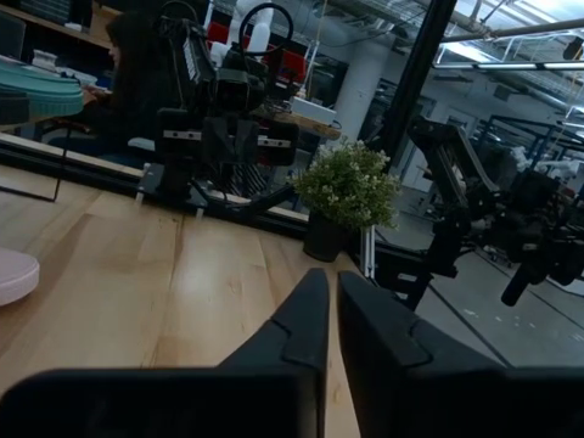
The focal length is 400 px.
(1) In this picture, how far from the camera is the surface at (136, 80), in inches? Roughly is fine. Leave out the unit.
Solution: 67
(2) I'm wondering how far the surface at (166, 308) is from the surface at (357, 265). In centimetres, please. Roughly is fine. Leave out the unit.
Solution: 42
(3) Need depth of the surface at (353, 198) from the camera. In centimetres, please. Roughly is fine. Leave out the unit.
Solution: 63
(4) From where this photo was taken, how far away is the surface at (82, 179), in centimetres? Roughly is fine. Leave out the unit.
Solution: 69
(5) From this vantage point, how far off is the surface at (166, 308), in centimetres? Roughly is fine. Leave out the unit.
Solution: 43
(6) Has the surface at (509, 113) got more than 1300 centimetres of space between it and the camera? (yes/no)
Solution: no
